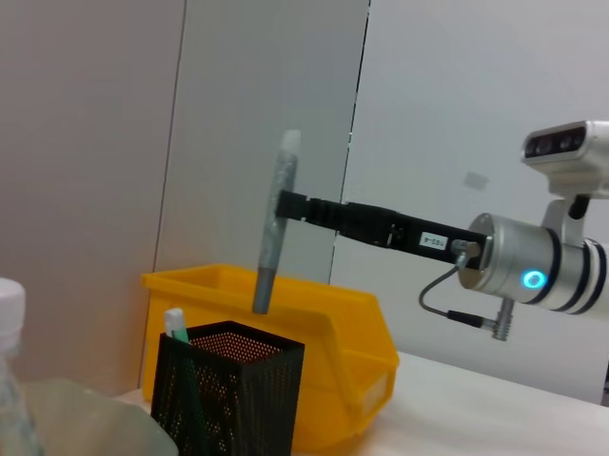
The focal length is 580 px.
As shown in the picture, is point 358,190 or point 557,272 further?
point 358,190

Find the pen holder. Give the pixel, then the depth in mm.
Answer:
[229, 389], 352 mm

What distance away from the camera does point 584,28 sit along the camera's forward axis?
2.553 ft

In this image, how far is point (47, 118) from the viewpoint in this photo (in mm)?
441

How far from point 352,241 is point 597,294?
0.52 metres

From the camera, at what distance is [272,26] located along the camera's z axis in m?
0.68

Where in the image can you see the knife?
(273, 233)

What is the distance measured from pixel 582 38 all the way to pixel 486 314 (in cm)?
39.6

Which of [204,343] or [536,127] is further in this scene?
[536,127]

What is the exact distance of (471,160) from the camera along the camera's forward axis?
2.749 ft

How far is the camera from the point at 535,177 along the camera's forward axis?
80.4 centimetres

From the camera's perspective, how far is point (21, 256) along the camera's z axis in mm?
440

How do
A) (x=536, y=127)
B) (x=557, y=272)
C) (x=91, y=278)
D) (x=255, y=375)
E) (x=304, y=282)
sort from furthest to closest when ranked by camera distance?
(x=536, y=127), (x=304, y=282), (x=91, y=278), (x=557, y=272), (x=255, y=375)

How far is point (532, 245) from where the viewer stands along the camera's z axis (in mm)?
403

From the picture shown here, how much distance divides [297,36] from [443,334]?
18.41 inches

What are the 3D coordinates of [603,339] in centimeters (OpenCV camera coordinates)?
(40.3, 14.5, 77.1)

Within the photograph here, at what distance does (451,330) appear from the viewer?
0.85 metres

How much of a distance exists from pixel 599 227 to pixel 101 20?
65.5 cm

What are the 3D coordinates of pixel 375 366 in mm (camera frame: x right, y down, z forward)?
(75, 133, 566)
